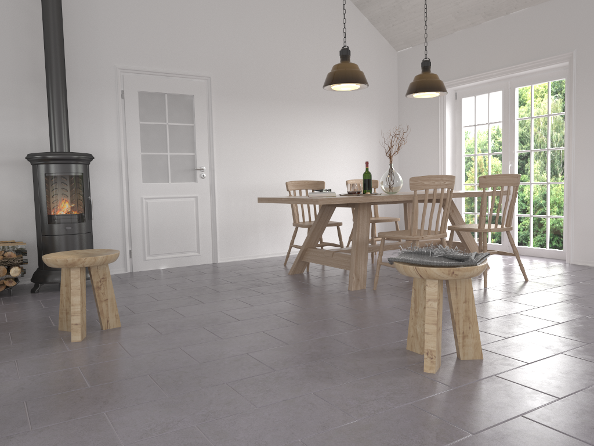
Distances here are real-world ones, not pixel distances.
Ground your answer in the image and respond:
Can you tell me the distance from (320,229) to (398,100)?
305 centimetres

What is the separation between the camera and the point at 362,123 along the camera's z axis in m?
6.80

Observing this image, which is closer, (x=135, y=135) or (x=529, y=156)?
(x=135, y=135)

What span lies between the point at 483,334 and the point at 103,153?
394 cm

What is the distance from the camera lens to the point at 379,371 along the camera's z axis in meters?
2.34

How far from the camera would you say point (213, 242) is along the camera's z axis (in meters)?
5.79

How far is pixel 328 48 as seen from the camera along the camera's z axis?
254 inches

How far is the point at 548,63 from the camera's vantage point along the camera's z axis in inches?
207

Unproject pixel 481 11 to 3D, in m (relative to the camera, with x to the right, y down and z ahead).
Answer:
(2.05, -2.35, 5.72)

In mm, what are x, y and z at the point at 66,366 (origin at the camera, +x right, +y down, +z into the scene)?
(-1119, 699, 2504)

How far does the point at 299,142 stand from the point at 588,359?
4.41 metres

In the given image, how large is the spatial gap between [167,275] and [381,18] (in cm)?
423

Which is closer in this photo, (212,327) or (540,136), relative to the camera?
(212,327)

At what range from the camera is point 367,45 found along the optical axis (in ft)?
22.2

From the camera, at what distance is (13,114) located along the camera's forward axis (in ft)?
15.4

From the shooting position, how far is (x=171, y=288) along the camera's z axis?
4400mm

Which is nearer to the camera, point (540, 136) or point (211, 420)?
point (211, 420)

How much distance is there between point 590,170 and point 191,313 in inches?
156

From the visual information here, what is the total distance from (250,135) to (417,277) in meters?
3.99

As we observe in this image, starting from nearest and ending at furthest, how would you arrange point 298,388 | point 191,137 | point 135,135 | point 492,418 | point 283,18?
1. point 492,418
2. point 298,388
3. point 135,135
4. point 191,137
5. point 283,18

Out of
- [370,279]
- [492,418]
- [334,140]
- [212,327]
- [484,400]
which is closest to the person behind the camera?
[492,418]

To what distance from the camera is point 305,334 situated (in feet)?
9.68

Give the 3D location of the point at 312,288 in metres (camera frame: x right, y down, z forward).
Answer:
(0.13, 0.54, 4.25)
